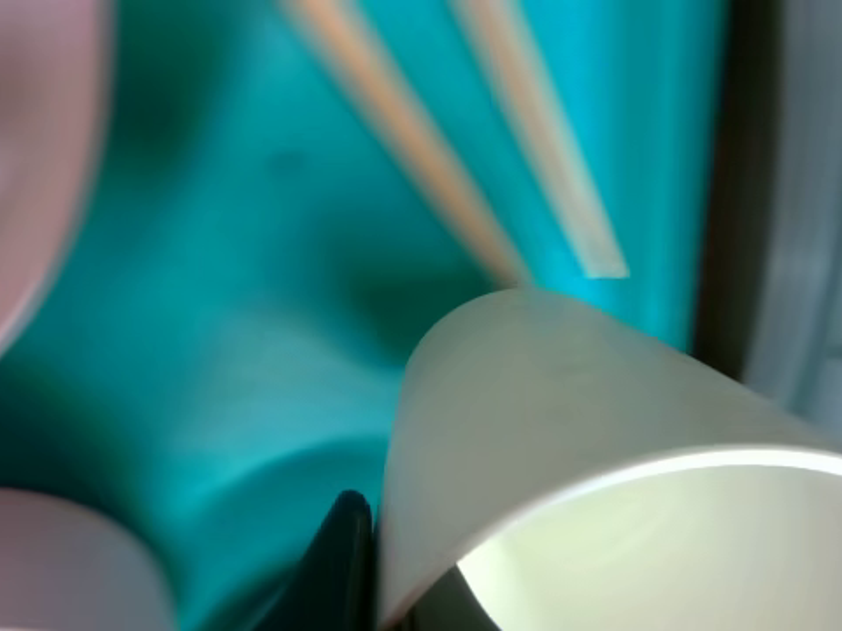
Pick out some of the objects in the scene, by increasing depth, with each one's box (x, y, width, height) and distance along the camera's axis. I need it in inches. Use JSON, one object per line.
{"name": "wooden chopstick", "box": [284, 0, 246, 286], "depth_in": 4.6}
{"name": "wooden chopstick", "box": [451, 0, 179, 277], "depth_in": 5.0}

